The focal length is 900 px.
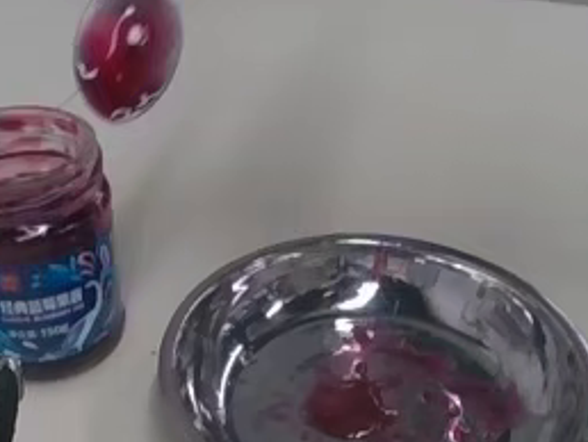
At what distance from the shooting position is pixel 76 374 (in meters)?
0.303

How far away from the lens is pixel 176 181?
411mm

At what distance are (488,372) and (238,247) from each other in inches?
4.57

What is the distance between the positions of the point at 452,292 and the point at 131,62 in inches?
5.48

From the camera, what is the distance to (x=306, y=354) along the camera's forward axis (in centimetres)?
31.1

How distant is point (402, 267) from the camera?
32.7cm

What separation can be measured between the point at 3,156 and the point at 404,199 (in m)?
0.188

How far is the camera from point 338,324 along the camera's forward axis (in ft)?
1.054

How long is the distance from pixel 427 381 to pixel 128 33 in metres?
0.148

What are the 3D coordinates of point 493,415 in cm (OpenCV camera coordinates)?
(6.4, 6.4, 29.1)

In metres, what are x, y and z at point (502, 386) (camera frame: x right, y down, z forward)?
(0.069, 0.055, 0.300)

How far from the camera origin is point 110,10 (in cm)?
25.0

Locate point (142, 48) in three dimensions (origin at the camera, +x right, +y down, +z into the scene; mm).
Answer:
(-42, -47, 251)

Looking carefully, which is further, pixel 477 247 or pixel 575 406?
pixel 477 247

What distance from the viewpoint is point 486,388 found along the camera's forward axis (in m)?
0.301

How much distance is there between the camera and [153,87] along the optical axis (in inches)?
10.28

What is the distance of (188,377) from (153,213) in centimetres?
12.3

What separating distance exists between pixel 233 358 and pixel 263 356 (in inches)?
0.46

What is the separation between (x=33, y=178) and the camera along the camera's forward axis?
0.269 m
